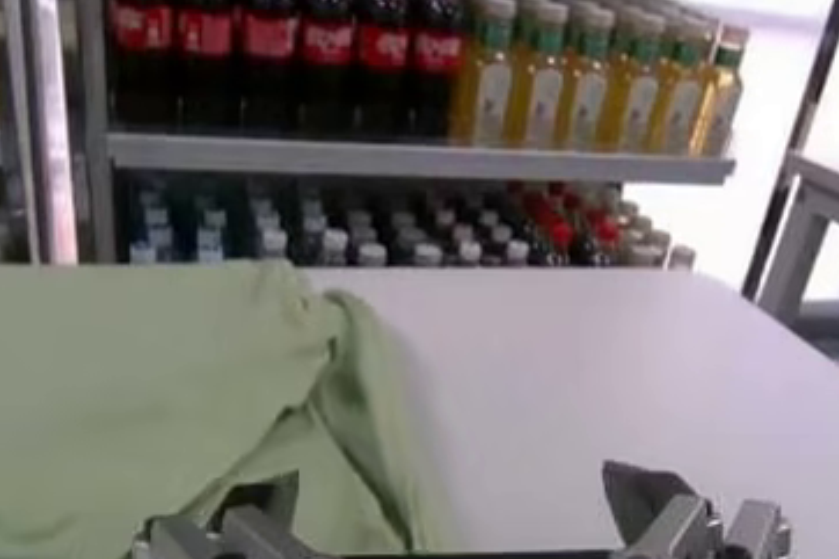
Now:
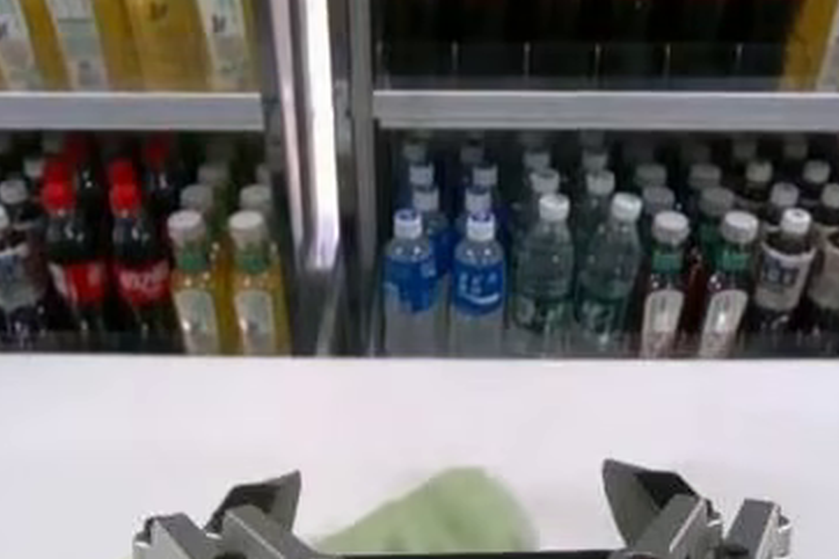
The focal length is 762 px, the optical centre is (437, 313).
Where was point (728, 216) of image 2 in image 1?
[419, 248]
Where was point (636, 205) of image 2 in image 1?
[342, 237]
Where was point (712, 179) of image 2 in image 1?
[409, 223]
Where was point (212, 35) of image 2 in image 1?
out of view
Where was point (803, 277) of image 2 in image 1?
hidden
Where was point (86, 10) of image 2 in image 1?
out of view
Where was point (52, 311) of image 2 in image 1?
out of view
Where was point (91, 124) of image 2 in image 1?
out of view
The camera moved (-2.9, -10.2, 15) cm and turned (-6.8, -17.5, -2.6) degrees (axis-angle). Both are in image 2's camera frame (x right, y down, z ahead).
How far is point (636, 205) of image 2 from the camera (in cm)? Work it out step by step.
Same point in image 1: (342, 237)
Lens distortion: small
Without the rotation = (342, 237) rotated by (6.8, 17.5, 2.6) degrees = (583, 143)
Parallax in y = 143 − 205 = -62 px
Pixels from centre = 143 − 313 = -170 px
Depth = (focal length × move down − pixels from centre × move ahead) / parallax = (762 × (-10.2) − (-170) × 15) / (-62) = (-7772.4 − (-2550)) / (-62) = -5222.4 / (-62) = 84.2 cm
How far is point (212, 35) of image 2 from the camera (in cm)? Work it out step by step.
Same point in image 1: out of view, so can't triangulate
Depth by eye ≈ 75.1 cm
